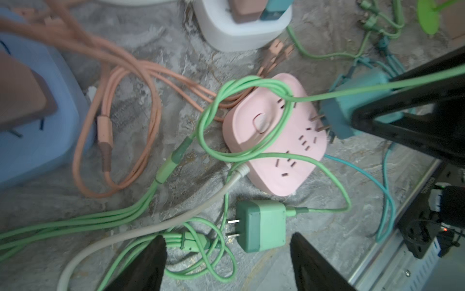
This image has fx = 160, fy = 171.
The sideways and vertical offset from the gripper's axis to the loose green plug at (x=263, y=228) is 3.5 cm right and 4.6 cm down.
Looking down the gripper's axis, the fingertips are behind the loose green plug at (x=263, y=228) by 4.6 cm.
